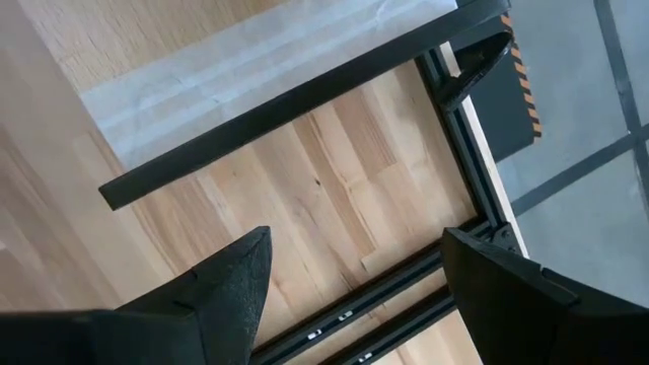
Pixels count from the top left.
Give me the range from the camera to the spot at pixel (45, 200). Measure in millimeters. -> 278 millimetres
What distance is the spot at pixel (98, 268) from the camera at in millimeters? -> 294 millimetres
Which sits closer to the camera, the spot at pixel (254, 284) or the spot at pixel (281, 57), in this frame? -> the spot at pixel (254, 284)
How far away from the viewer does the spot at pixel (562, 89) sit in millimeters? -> 1390 millimetres
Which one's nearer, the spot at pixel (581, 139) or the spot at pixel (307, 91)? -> the spot at pixel (307, 91)
